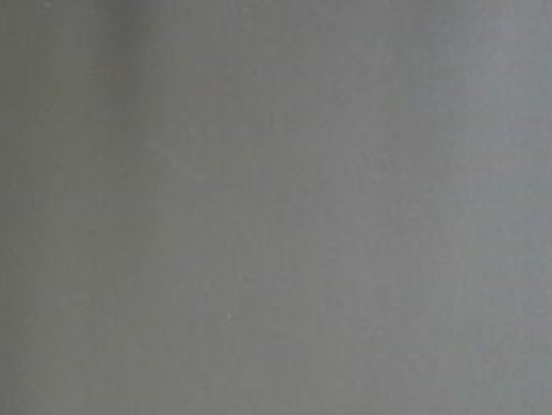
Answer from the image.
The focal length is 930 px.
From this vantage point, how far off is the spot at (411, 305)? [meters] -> 0.35m
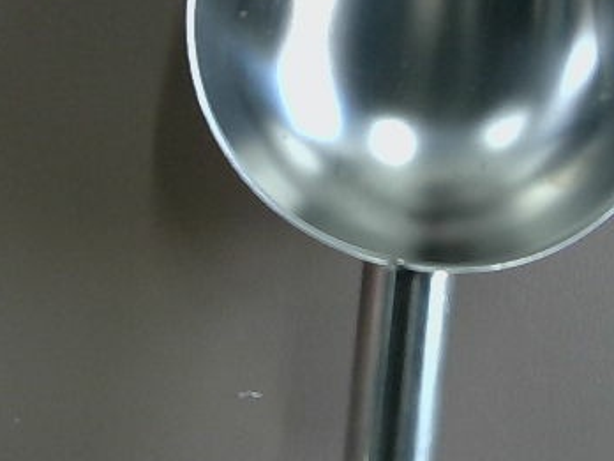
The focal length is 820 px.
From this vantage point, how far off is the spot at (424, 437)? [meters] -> 0.20m
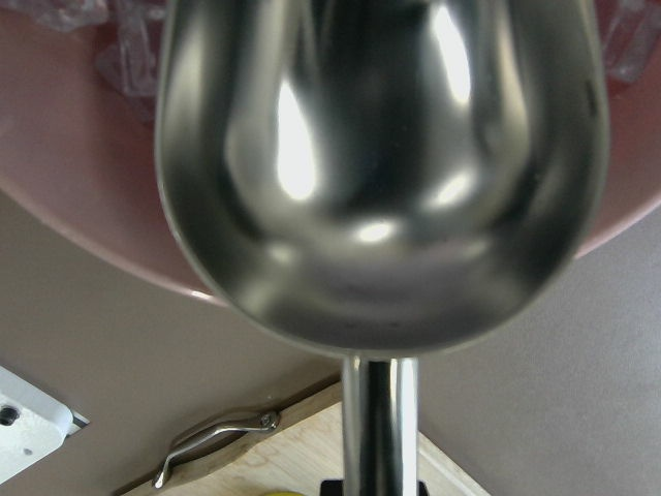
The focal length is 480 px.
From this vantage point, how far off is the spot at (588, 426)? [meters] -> 0.32m
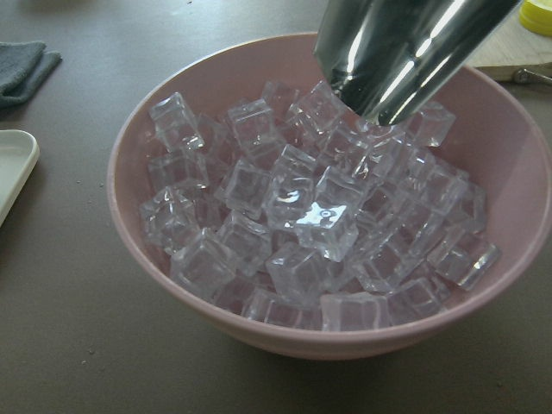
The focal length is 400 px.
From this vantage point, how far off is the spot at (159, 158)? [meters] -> 0.22m
